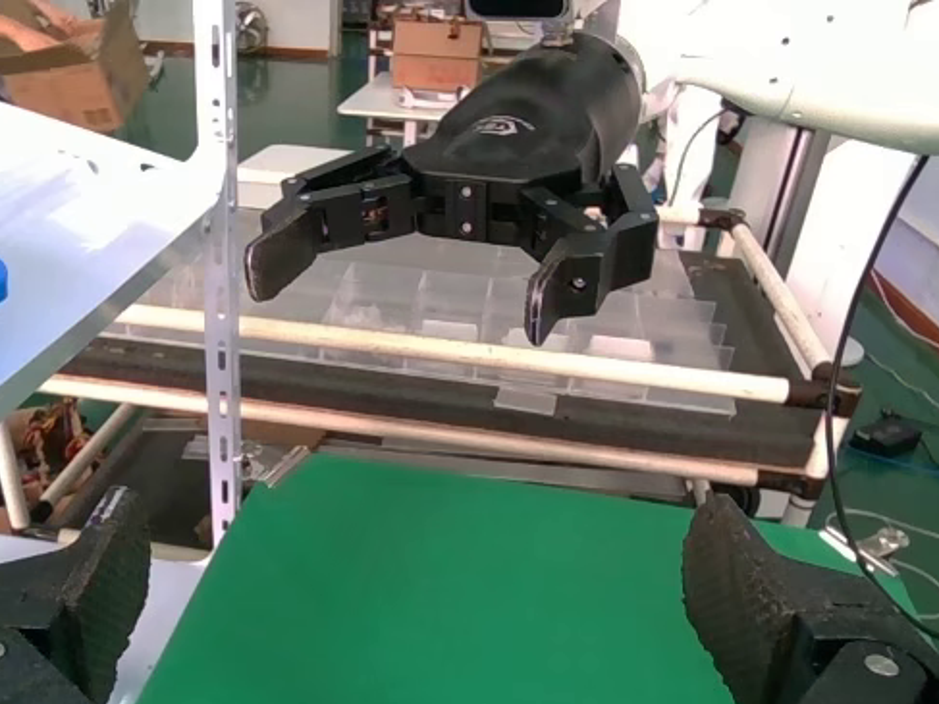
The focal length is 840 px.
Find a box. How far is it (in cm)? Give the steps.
Position in the image: (438, 43)
Edge pixels: (395, 52), (479, 57)
Span in the image = sqrt((479 - 395)**2 + (57 - 52)**2) = 84 px
True span ~ 32.5 cm
Depth = focal length * true span / span in the image = 840 * 32.5 / 84 = 325.0 cm
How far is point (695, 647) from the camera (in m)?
0.632
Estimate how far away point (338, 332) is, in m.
0.926
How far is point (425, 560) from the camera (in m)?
0.697
